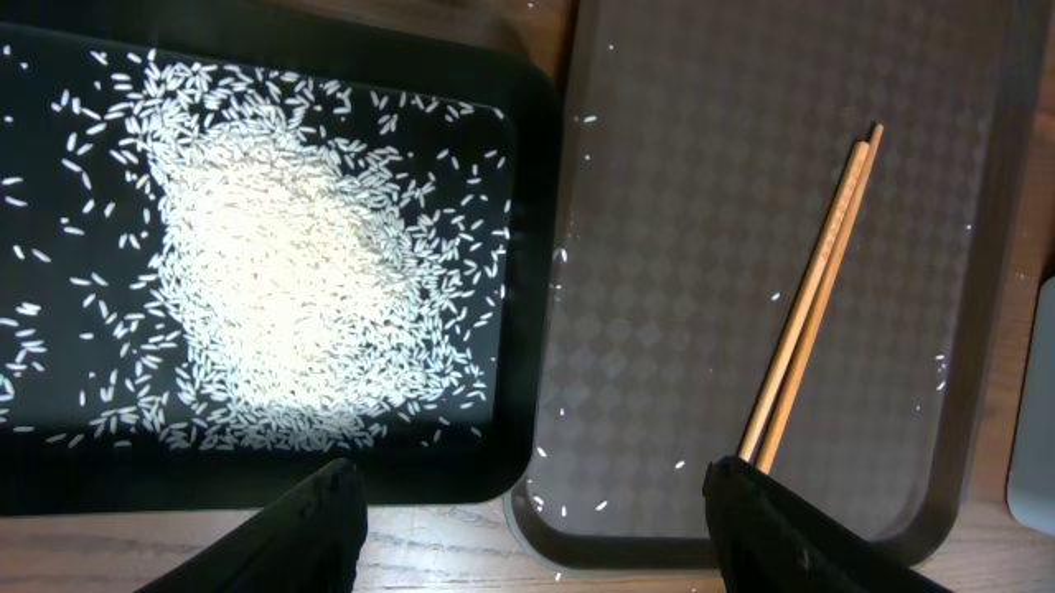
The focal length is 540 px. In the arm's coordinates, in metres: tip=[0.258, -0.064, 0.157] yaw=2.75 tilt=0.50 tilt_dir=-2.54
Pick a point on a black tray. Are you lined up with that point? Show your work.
Black tray: pixel (93, 478)
Going straight down, the gripper lands at: (430, 353)
Offset right in the image ≈ -0.131 m
Offset up in the image ≈ -0.043 m
Image right, in the arm's axes = (cos(yaw), sin(yaw)) = (cos(2.75), sin(2.75)) = (-0.924, 0.382)
Image up, in the arm's axes = (-sin(yaw), cos(yaw)) = (-0.382, -0.924)
Move = offset right * image right + offset up * image up = -0.131 * (-0.924, 0.382) + (-0.043) * (-0.382, -0.924) = (0.137, -0.010) m
Target = tip + move = (0.258, -0.064) + (0.137, -0.010) = (0.395, -0.074) m
Distance to move = sqrt(0.137^2 + (-0.010)^2) = 0.137 m
Lined up (within 0.02 m)? 0.137 >= 0.02, so no
